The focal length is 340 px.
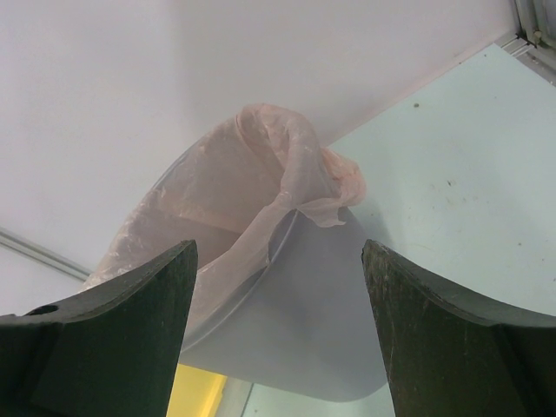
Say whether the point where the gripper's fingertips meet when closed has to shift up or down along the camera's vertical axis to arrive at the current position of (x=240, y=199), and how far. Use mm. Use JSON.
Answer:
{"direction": "up", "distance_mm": 31}

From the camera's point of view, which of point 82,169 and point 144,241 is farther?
point 82,169

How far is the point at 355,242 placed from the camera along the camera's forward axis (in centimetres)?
28.0

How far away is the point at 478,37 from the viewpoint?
1.878 ft

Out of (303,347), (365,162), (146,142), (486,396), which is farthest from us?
(146,142)

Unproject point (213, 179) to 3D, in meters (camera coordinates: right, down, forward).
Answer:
(-0.079, -0.037, 0.390)

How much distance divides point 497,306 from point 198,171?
1.133ft

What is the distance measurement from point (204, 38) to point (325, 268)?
477 millimetres

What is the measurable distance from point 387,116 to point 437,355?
0.611 metres

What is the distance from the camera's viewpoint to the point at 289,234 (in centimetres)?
20.6

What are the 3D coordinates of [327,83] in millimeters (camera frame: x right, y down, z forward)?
(83, -234, 621)

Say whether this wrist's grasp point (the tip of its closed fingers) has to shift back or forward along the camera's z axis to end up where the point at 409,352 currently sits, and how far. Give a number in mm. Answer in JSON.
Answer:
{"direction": "back", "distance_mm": 52}

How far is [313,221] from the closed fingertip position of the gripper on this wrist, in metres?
0.073

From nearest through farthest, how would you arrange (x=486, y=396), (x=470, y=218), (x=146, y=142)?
(x=486, y=396), (x=470, y=218), (x=146, y=142)

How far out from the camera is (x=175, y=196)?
1.271ft

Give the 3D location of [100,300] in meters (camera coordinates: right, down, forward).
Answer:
(-0.045, 0.022, 0.083)

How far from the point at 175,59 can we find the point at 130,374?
0.597m

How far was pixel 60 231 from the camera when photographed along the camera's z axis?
2.881ft

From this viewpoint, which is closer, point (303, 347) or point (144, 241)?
point (303, 347)

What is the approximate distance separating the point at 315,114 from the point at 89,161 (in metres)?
0.491

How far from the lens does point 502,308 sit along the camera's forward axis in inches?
3.02

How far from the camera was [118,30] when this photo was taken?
1.784ft

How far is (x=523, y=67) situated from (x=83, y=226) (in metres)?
0.977

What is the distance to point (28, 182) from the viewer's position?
0.760 meters

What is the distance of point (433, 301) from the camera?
82 millimetres

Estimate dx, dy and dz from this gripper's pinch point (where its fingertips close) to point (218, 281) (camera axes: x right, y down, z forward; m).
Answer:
(-0.034, 0.022, 0.038)

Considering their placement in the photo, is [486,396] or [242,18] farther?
[242,18]
